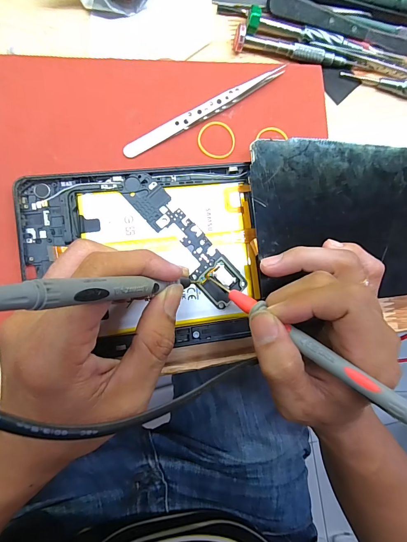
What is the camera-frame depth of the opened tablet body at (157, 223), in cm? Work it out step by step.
Edges: (20, 262), (258, 264)
Real span across the view ~ 16.3 cm
Apparent span = sqrt((258 - 20)**2 + (264 - 262)**2) = 238 px
Focal length ~ 310 px
Distance from the camera = focal length * real span / apparent span = 310 * 16.3 / 238 = 21.2 cm
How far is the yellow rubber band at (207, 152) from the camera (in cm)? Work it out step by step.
Edges: (216, 121), (216, 159)
Real span across the view ~ 2.8 cm
Apparent span = 159 - 121 = 38 px
Distance from the camera = focal length * real span / apparent span = 310 * 2.8 / 38 = 22.8 cm
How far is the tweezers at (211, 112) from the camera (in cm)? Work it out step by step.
Edges: (123, 154), (285, 69)
Real span across the view ~ 13.2 cm
Apparent span = sqrt((285 - 123)**2 + (154 - 69)**2) = 183 px
Distance from the camera = focal length * real span / apparent span = 310 * 13.2 / 183 = 22.4 cm
